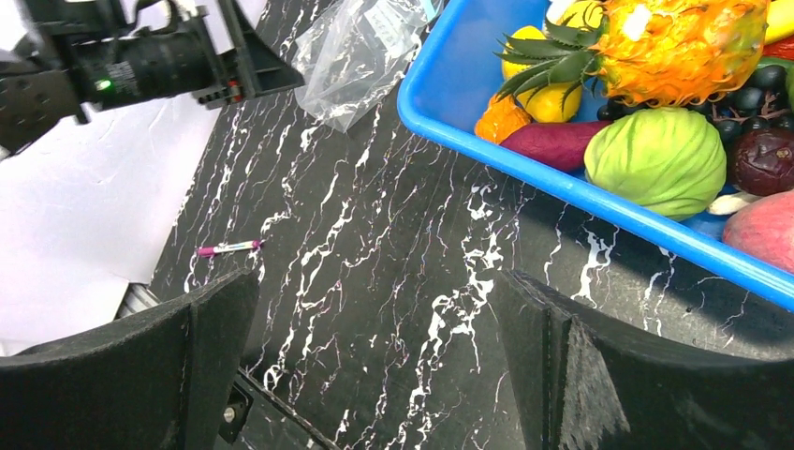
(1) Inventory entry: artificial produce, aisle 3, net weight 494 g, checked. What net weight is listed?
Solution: 494 g
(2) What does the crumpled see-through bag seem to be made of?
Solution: Clear plastic
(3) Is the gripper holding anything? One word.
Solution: No
(4) Sideways distance, fingertips to the green cabbage near (660, 158)? Reply in plain English.
Solution: 203mm right or so.
(5) Tell me how much farther the gripper must advance to line up with the green cabbage near (660, 158). Reply in plain English.
Solution: Approximately 141mm.
(6) the blue bin near (524, 164) or the pineapple near (683, 47) closer to fingers
Reply in plain English.
Solution: The blue bin is closer.
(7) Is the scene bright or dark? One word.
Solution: Bright
